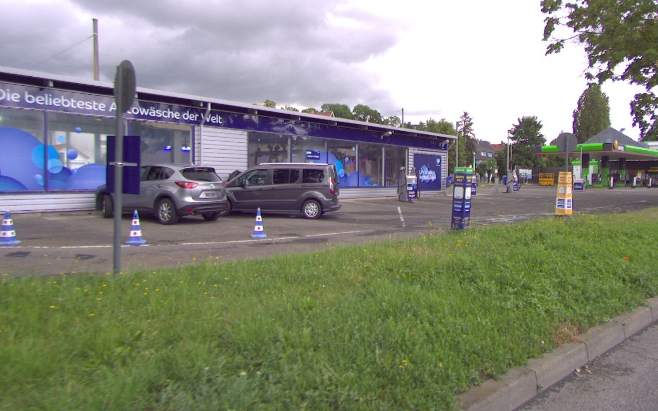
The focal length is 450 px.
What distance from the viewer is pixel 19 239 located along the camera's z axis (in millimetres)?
9097

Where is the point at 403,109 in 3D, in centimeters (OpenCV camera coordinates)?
(690, -853, 4085)

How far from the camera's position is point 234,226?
11.9 meters

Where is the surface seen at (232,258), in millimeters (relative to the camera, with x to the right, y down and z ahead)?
(-1588, 845, 7416)

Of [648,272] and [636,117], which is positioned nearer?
[648,272]

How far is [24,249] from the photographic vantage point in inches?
316

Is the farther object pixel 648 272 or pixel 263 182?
pixel 263 182

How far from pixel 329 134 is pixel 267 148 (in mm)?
4900

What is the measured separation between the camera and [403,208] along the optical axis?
63.4 ft

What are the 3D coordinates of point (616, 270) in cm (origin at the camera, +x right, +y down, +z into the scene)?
(399, 86, 621)

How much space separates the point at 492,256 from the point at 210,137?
13549 millimetres

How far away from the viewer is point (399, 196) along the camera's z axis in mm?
24623

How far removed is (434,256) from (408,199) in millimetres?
18223

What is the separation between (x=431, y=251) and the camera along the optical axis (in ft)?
23.5

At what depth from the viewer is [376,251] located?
22.4ft

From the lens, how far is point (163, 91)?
1533 centimetres

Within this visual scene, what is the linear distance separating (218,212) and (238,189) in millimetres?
1700

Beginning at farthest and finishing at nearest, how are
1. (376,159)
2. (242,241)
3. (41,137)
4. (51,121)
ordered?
(376,159), (51,121), (41,137), (242,241)

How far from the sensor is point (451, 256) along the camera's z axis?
20.6 feet

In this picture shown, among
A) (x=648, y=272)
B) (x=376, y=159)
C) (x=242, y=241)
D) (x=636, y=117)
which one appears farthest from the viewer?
(x=376, y=159)

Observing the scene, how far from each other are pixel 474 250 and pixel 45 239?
835 centimetres

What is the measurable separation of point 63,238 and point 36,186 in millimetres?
5313

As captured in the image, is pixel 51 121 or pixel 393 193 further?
pixel 393 193
